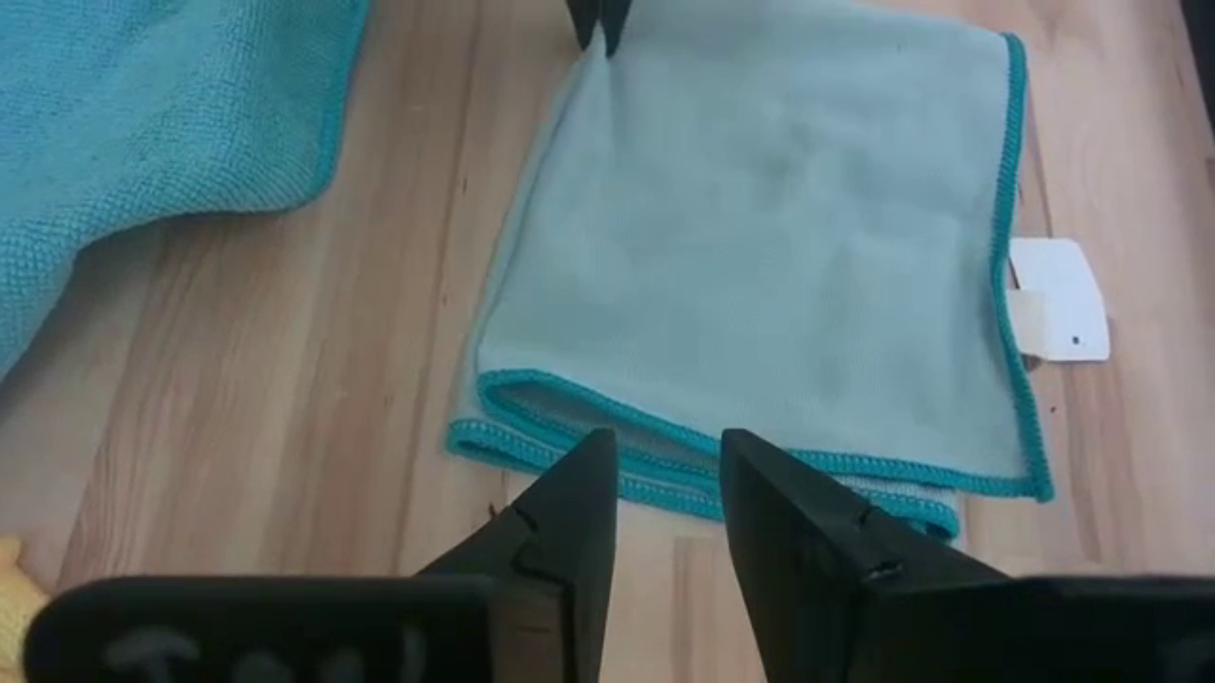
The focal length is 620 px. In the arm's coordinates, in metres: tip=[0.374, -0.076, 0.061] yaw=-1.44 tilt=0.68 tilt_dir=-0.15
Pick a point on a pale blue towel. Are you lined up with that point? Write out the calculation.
Pale blue towel: pixel (779, 247)
Going straight down, the gripper lands at: (591, 482)
Gap right in the image: about 0.065 m
Gap up in the image: about 0.080 m
Image right, in the arm's axes = (cos(yaw), sin(yaw)) = (cos(-1.44), sin(-1.44)) = (0.130, -0.991)
Image up, in the arm's axes = (-sin(yaw), cos(yaw)) = (0.991, 0.130)
Move = gap right * image right + gap up * image up = 0.065 * (0.130, -0.991) + 0.080 * (0.991, 0.130) = (0.088, -0.054) m
Target = tip + move = (0.374, -0.076) + (0.088, -0.054) = (0.462, -0.130) m
Distance to move = sqrt(0.088^2 + (-0.054)^2) = 0.103 m
Lined up (within 0.02 m)? 0.103 >= 0.02, so no
